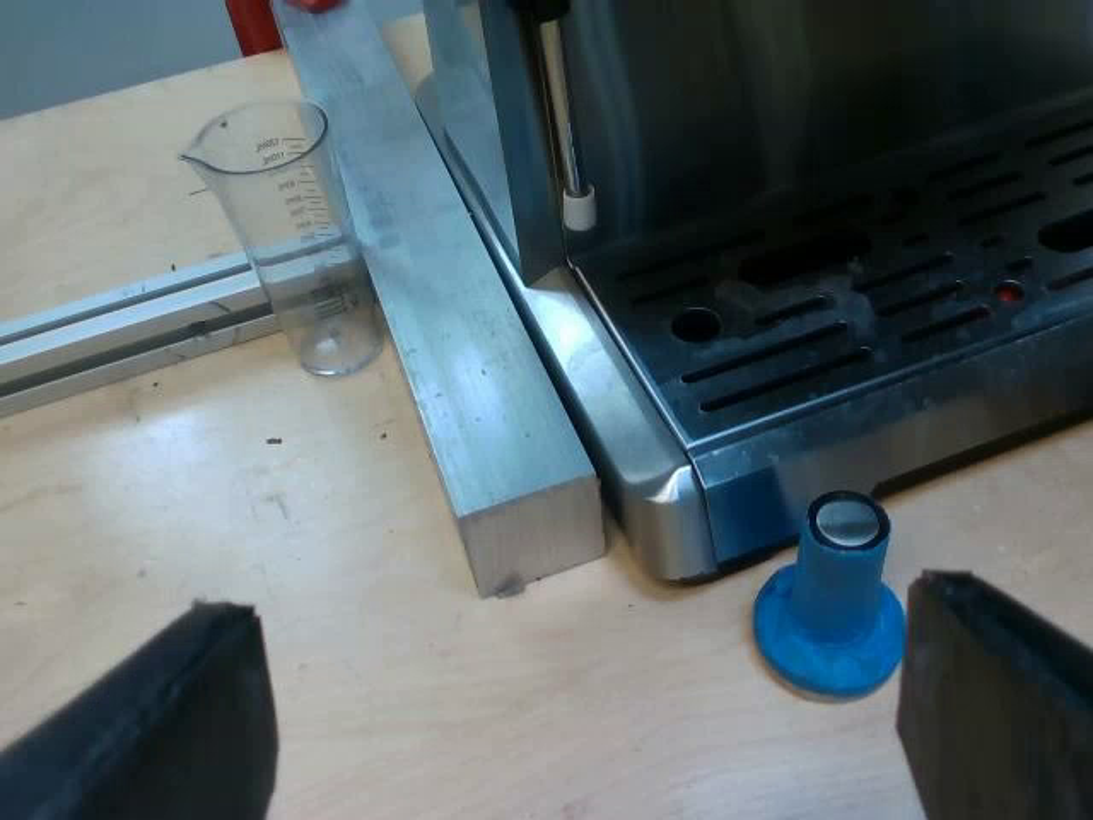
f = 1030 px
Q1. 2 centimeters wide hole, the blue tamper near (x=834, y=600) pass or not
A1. No

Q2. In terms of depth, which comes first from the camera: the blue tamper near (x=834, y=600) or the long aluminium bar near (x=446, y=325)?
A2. blue tamper

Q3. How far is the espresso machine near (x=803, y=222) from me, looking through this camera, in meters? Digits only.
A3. 0.427

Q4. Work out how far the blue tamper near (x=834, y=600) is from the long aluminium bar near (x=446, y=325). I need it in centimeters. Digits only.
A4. 18.6

